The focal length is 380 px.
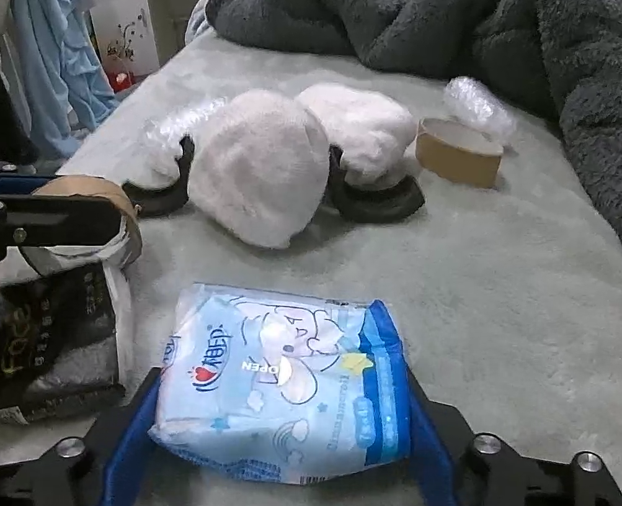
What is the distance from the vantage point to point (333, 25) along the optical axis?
1.228ft

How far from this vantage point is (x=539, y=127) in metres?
0.275

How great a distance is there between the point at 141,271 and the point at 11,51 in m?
1.190

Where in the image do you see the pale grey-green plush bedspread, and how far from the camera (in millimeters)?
(497, 298), 141 millimeters

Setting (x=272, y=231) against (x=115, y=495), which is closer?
(x=115, y=495)

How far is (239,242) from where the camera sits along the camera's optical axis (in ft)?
0.538

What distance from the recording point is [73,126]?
1.128 meters

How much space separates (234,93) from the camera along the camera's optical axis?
0.981 feet

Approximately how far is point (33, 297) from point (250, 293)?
8.7 centimetres

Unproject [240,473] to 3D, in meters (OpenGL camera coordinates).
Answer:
(-0.018, -0.057, -0.086)

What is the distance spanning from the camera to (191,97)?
0.991 feet

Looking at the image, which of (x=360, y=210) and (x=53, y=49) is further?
(x=53, y=49)

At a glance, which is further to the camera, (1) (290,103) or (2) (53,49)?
(2) (53,49)

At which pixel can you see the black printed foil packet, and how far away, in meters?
(44,347), 0.104 meters

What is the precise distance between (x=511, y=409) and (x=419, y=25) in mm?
333

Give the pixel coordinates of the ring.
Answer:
(129, 216)

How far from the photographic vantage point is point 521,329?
129mm

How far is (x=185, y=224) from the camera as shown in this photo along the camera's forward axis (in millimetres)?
173

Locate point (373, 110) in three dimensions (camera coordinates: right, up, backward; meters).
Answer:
(0.032, 0.071, -0.181)

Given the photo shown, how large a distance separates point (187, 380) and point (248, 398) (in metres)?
0.018
